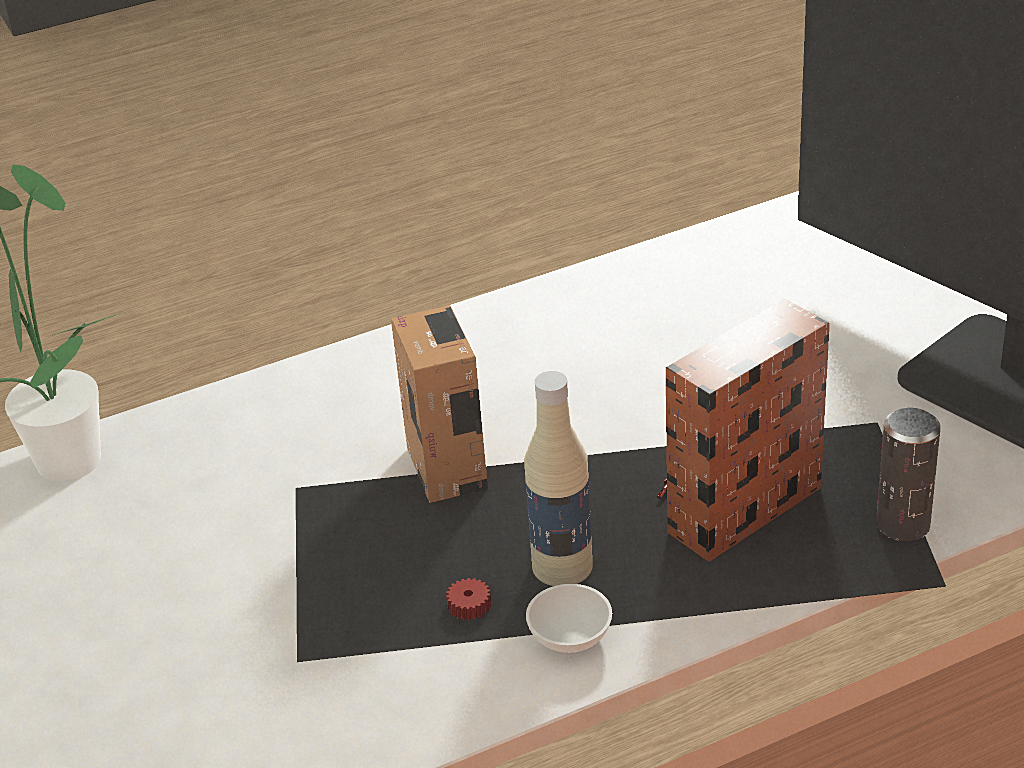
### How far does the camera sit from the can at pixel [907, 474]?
1.74 m.

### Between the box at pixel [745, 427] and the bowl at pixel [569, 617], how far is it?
0.25 m.

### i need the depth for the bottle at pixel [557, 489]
1.70 m.

